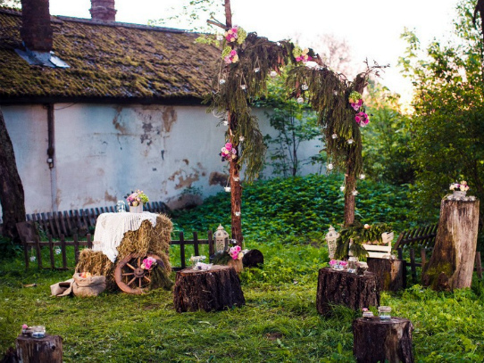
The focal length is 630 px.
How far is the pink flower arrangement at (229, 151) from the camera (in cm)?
996.9
